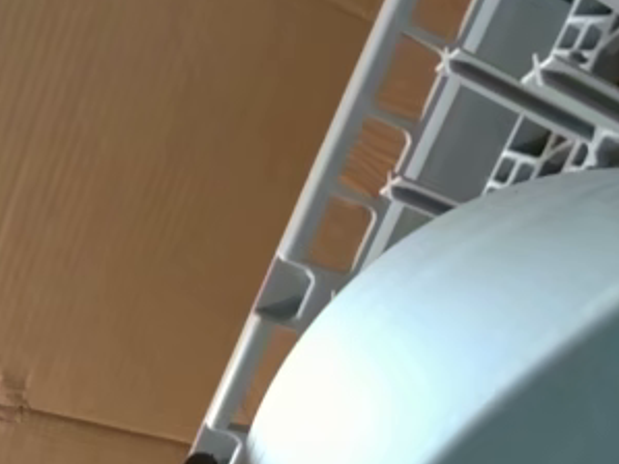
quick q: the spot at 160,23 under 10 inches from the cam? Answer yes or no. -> No.
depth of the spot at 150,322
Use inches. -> About 20.8 inches.
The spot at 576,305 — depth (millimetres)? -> About 62 millimetres.
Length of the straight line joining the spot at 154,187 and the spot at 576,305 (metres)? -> About 0.459 metres.
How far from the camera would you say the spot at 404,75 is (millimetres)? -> About 319 millimetres.
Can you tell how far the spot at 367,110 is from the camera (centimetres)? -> About 31.5 centimetres.
